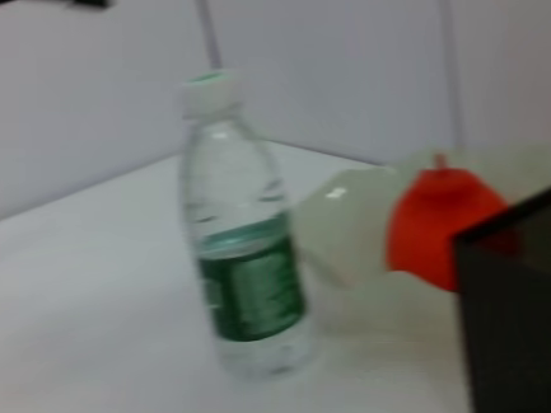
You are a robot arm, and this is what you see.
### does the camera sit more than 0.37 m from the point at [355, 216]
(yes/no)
Yes.

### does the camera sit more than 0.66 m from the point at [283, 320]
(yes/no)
No.

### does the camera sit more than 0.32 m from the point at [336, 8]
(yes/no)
Yes.

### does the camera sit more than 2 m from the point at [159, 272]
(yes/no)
No.

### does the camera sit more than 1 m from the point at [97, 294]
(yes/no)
No.

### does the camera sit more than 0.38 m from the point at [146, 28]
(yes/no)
Yes.

